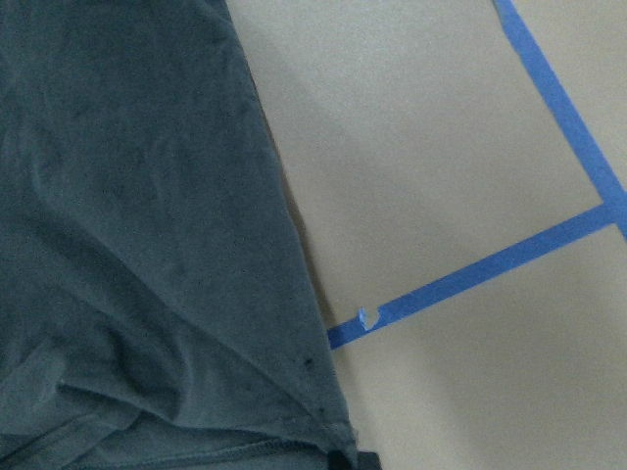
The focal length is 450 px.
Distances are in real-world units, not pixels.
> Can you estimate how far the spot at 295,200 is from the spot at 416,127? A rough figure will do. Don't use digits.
seventy-one millimetres
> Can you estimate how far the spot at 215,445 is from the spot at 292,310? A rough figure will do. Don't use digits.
seventy-five millimetres
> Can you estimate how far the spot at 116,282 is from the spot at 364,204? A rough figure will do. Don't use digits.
one hundred thirty-eight millimetres
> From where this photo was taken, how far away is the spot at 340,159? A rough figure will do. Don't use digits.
two hundred thirty-four millimetres
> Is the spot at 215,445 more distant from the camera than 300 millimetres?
no
